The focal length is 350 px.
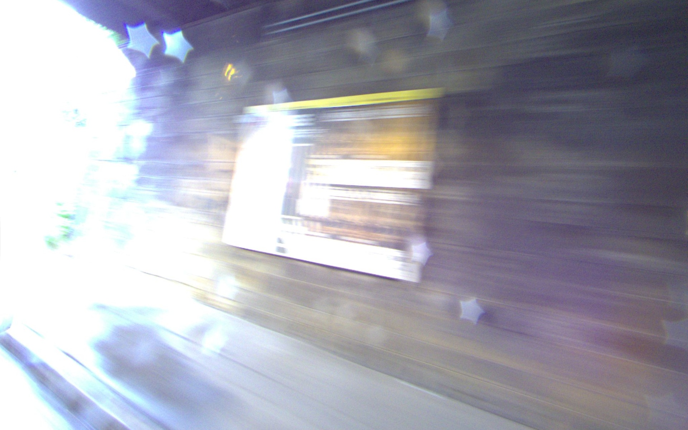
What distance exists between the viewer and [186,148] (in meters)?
5.35

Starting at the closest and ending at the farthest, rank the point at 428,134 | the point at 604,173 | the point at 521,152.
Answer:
the point at 604,173 < the point at 521,152 < the point at 428,134

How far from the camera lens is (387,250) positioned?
3442 millimetres

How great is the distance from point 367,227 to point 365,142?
2.82 feet

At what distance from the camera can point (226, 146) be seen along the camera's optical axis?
192 inches

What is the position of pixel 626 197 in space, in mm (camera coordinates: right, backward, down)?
(2027, -2556, -185)

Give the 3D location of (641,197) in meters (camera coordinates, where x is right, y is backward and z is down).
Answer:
(2.08, -2.49, -0.19)

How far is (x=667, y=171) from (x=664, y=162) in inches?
2.8

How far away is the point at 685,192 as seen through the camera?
2363 millimetres

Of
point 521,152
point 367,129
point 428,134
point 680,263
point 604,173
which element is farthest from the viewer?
point 367,129

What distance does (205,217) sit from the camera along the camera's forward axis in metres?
4.95

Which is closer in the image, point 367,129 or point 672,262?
point 672,262

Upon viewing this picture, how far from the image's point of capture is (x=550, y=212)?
9.08 feet

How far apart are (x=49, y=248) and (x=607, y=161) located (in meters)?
9.06

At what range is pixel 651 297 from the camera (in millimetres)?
2407

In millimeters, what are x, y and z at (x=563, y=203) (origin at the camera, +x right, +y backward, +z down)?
(1681, -2730, -155)

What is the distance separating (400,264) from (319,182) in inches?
51.0

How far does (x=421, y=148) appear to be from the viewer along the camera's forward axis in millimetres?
3362

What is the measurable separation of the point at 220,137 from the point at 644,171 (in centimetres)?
465

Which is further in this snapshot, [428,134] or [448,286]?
[428,134]

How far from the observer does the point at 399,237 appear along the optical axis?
11.1 ft

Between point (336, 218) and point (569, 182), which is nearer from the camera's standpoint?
point (569, 182)

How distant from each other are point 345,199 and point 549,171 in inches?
73.8
